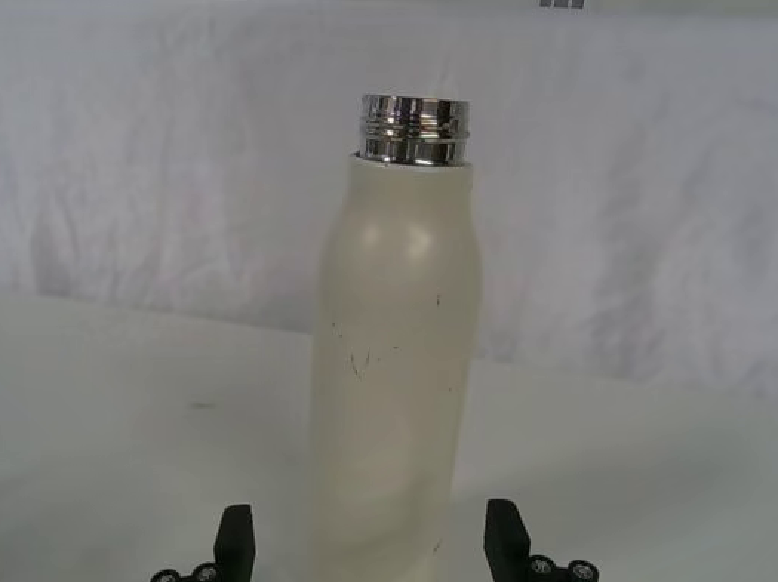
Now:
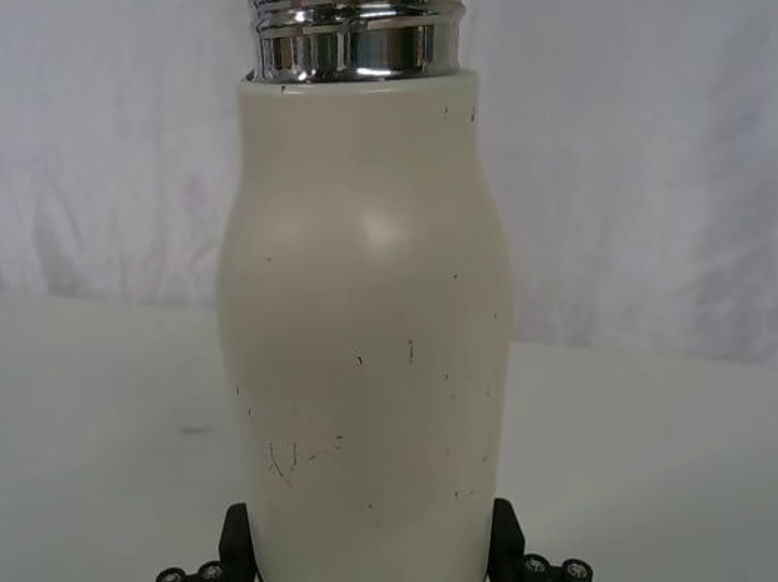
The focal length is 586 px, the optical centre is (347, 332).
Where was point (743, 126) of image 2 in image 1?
[627, 202]
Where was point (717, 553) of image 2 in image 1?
[595, 497]
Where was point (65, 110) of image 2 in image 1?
[80, 135]
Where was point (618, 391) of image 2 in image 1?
[532, 395]
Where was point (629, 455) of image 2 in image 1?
[538, 437]
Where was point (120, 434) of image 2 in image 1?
[134, 409]
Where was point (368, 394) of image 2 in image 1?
[411, 321]
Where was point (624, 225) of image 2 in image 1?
[541, 270]
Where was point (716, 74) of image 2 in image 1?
[609, 163]
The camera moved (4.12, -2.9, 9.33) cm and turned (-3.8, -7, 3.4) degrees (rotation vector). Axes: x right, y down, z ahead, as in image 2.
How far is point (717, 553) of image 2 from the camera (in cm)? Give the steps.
Match in image 1: (595, 497)
Lens distortion: small
Corrected for the turn = (595, 497) rotated by (3.8, 7, -3.4) degrees = (688, 447)
Disparity in y = 447 - 553 = -106 px
Pixels from centre = 447 - 332 = 115 px
Depth = (focal length × move down - pixels from centre × move ahead) / disparity = (586 × (-2.9) - 115 × 9.33) / (-106) = (-1699.4 - 1072.95) / (-106) = -2772.35 / (-106) = 26.2 cm
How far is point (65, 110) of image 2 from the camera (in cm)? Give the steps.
Match in image 1: (80, 135)
Lens distortion: small
Corrected for the turn = (80, 135) rotated by (3.8, 7, -3.4) degrees = (145, 115)
Disparity in x = 145 - 65 = 80 px
Pixels from centre = 145 - 347 = -202 px
Depth = (focal length × move right - pixels from centre × move ahead) / disparity = (586 × 4.12 - (-202) × 9.33) / 80 = (2414.32 - (-1884.66)) / 80 = 4298.98 / 80 = 53.7 cm
